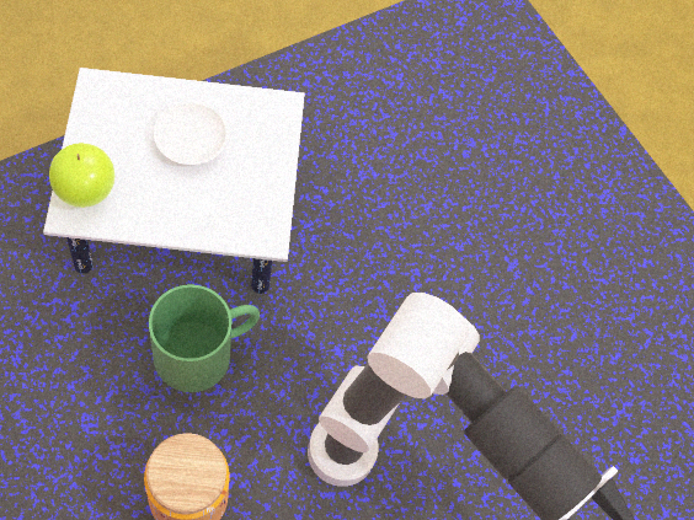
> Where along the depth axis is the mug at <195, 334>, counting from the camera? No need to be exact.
Maybe 116 centimeters.
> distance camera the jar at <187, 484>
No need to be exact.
That's 98 centimeters.
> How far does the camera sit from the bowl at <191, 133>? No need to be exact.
I'd estimate 114 centimeters.
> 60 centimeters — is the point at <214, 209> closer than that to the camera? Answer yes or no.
no
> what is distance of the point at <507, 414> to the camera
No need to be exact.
Depth: 92 centimeters.
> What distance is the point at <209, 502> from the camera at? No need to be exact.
Depth: 98 centimeters.
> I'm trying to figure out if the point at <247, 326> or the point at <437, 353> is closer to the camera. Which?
Should be the point at <437, 353>.
